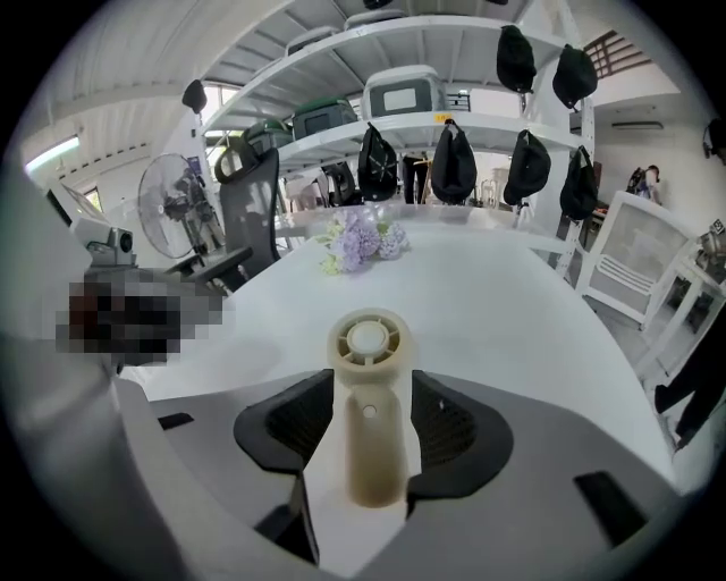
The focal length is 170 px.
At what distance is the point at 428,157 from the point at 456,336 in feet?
7.365

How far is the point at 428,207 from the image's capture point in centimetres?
96.0

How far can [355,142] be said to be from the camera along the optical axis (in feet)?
2.086

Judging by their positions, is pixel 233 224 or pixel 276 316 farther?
pixel 233 224

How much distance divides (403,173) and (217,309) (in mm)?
2487

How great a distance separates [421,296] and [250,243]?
789 millimetres

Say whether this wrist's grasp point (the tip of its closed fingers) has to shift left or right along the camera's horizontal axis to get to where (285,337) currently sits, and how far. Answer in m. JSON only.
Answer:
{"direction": "left", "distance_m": 0.102}

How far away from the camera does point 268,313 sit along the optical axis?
0.795ft

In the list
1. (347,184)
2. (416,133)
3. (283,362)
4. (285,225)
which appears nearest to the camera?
(283,362)

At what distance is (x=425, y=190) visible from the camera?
204.3 centimetres

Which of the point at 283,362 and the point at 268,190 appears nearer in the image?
the point at 283,362

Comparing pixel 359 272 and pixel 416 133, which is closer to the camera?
pixel 359 272

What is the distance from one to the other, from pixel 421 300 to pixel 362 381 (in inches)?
6.01

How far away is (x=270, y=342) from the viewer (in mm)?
196

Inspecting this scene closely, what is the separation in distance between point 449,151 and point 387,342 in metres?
0.586

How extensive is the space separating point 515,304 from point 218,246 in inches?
172.74

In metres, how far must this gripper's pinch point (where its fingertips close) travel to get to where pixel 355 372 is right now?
0.006

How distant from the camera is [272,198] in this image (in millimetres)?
562

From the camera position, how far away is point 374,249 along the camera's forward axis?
32.1cm

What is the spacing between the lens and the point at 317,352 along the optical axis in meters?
0.181

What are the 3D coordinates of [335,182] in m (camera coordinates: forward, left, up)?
(1.506, 0.347, 1.056)

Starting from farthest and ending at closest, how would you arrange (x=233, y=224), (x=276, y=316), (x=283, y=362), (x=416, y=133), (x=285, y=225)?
(x=285, y=225), (x=233, y=224), (x=416, y=133), (x=276, y=316), (x=283, y=362)

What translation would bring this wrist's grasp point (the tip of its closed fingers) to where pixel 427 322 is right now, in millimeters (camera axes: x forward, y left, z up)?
(92, -75, 13)

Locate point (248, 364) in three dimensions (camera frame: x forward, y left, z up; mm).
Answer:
(167, 142, -88)

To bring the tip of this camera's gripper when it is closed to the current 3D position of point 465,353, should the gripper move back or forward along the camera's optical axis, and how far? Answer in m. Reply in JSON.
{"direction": "forward", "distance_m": 0.049}

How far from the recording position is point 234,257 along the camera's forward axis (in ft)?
1.283

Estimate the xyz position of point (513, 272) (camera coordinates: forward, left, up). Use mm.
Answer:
(259, -260, 30)
